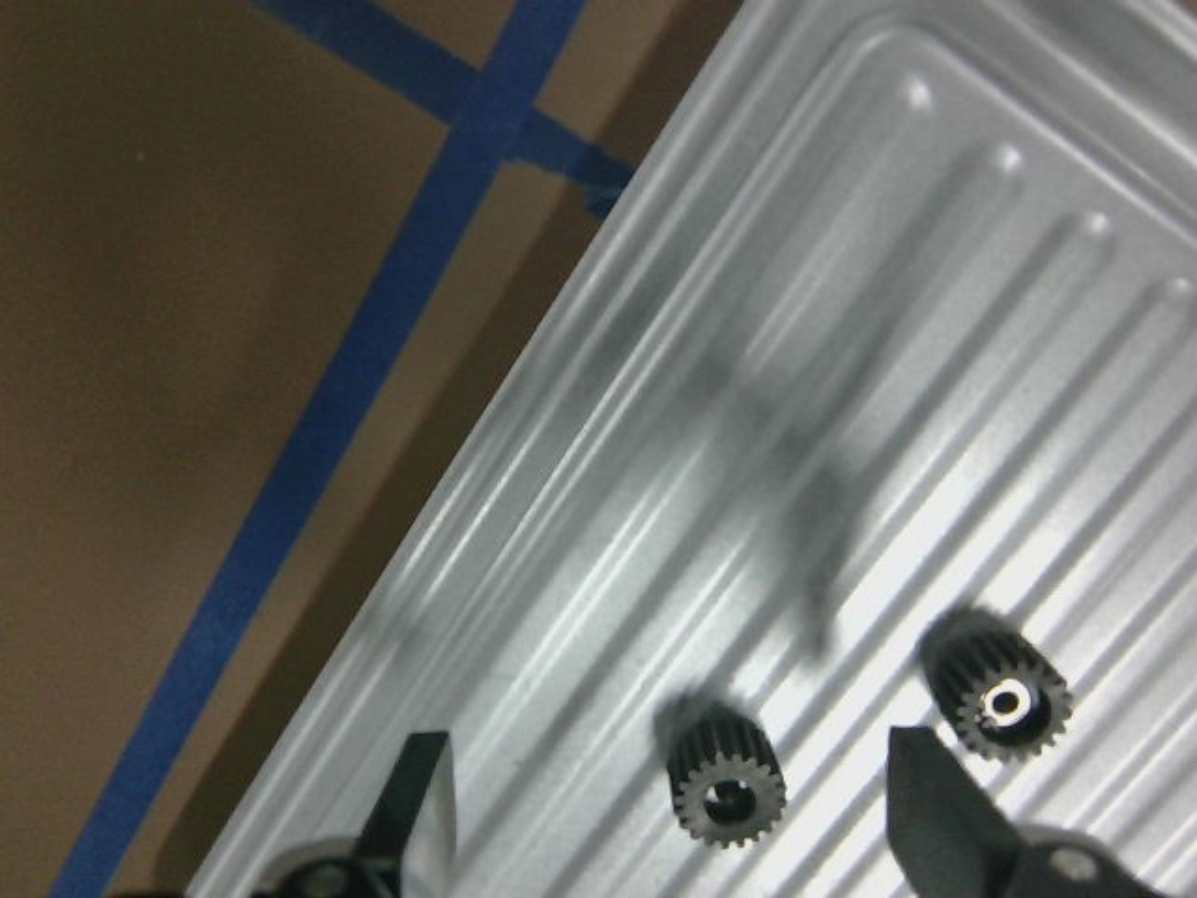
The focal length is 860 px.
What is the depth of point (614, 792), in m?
0.171
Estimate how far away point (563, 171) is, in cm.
14.4
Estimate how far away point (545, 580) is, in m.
0.161
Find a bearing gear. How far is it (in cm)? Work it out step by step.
Pixel: (999, 693)
Edges: (952, 726), (1031, 647)
Span in the image = √((1031 − 952)² + (726 − 647)²) = 112 px
Actual span ≈ 2.0 cm
Distance = focal length × actual span ÷ span in the image = 860 × 2.0 ÷ 112 = 15.4 cm
